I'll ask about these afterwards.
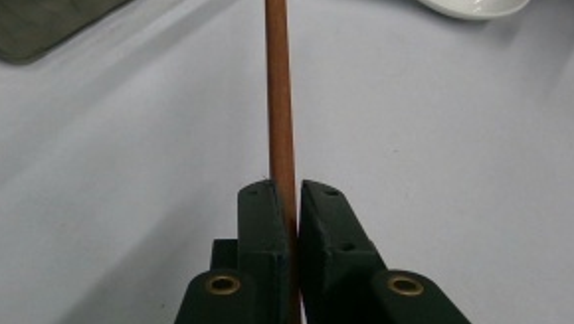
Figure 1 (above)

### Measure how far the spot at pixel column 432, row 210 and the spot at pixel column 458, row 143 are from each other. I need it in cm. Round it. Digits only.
4

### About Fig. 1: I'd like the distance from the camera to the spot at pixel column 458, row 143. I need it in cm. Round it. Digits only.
20

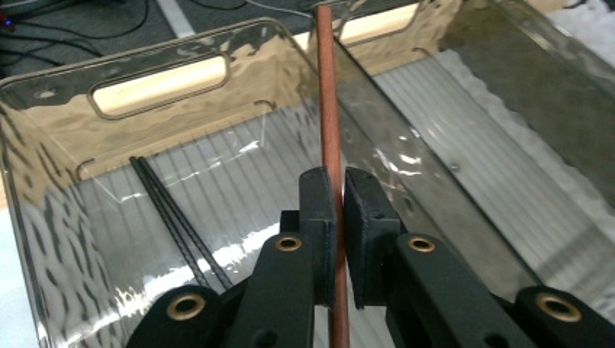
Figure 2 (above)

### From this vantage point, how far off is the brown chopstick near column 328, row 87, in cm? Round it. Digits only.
13

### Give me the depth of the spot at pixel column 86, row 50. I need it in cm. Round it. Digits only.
113

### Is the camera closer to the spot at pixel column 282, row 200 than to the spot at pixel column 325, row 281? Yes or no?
No.

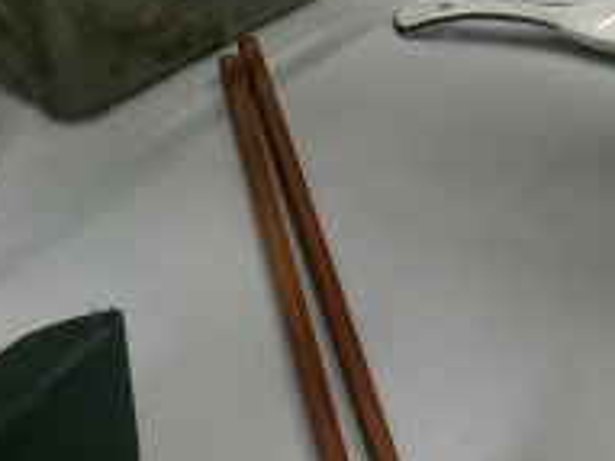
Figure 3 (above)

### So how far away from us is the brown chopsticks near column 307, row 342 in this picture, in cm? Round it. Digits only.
17

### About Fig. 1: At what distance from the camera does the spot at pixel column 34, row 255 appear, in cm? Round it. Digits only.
12

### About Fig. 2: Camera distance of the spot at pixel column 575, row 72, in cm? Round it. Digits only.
23

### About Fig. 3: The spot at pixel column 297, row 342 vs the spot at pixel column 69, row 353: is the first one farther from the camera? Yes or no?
Yes.

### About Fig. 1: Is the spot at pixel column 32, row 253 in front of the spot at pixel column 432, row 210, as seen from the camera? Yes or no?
Yes.

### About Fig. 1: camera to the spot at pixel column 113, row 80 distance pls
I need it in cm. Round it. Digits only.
17

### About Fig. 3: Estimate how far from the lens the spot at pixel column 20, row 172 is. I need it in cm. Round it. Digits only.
22

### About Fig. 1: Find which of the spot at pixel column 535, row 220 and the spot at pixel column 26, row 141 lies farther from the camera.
spot at pixel column 535, row 220

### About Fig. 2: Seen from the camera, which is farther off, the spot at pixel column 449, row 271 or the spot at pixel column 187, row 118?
spot at pixel column 187, row 118

